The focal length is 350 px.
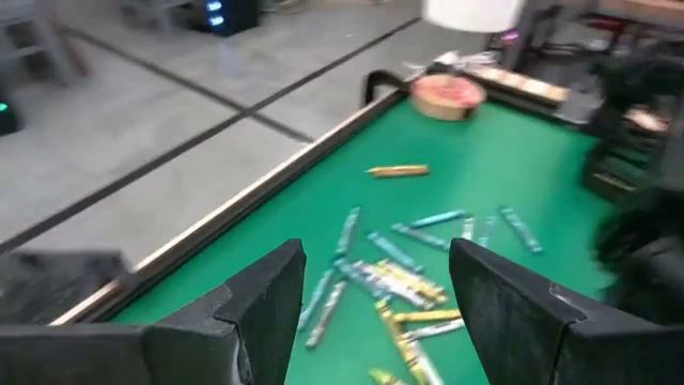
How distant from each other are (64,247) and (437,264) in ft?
4.31

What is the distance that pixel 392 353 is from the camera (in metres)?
0.34

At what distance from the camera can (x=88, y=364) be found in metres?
0.04

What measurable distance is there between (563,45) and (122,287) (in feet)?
9.96

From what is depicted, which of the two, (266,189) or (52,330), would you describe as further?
(266,189)

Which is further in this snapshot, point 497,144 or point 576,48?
point 576,48

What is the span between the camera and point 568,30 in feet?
8.77

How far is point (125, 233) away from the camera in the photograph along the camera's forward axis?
4.032 ft

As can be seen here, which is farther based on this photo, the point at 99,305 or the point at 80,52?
the point at 80,52

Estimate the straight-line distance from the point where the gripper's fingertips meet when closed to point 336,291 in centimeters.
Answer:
28.6

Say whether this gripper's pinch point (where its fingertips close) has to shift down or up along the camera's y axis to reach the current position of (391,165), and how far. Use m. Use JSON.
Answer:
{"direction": "up", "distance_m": 0.067}

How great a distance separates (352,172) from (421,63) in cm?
214.8

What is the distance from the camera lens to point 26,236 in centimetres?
119.3

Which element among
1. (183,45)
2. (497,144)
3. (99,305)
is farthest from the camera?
(183,45)

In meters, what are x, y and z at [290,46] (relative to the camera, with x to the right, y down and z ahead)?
(-0.396, -1.073, 2.487)

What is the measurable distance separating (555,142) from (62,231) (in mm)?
1525

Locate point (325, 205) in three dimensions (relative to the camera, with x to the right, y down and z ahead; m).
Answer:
(-0.027, 0.014, 0.480)

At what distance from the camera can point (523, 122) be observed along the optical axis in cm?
67.0

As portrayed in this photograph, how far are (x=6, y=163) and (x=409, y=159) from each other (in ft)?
5.79

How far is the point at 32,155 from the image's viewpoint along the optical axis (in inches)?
58.52

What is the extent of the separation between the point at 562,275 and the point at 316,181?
1.133 ft

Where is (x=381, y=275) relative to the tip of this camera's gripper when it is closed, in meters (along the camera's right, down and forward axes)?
(0.032, 0.074, 0.293)

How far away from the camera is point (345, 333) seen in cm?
35.3

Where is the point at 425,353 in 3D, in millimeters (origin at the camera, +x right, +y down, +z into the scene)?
(81, 158, 345)

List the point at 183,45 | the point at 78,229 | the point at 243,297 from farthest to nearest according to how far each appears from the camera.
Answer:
the point at 183,45
the point at 78,229
the point at 243,297

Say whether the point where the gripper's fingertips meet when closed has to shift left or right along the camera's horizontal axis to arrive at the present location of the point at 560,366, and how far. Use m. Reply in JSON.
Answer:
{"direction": "right", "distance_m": 0.027}

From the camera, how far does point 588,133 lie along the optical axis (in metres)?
0.65
